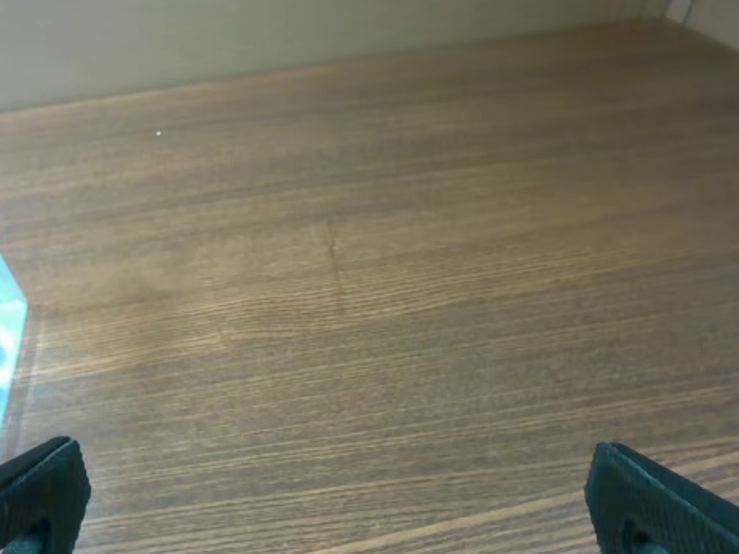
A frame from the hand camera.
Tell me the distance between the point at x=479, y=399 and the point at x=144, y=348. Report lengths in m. It's about 0.189 m.
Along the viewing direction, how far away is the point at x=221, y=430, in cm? It's roughly 25.4 cm from the lens.
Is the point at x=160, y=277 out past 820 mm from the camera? No.
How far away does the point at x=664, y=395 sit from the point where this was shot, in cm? Roughly 26.7 cm from the viewpoint.
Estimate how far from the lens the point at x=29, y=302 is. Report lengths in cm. It's 32.1 cm away.
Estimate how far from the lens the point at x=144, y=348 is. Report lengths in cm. That's 29.2 cm.
